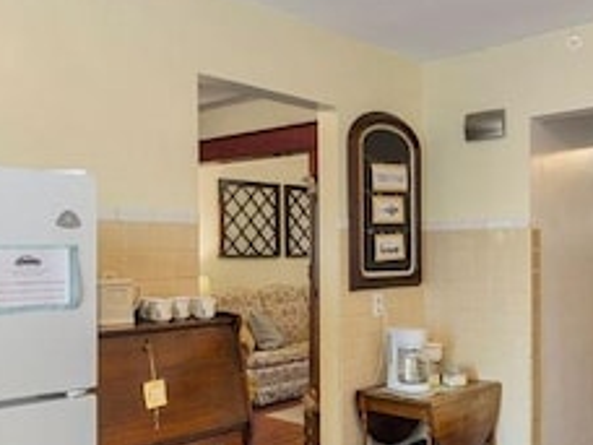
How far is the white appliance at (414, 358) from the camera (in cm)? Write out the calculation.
Opposite edges: (407, 327), (407, 390)
True span ≈ 31.0 cm
Span in the image = 390 - 327 = 63 px
Focal length ≈ 690 px
Depth = focal length × true span / span in the image = 690 × 31.0 / 63 = 339.5 cm
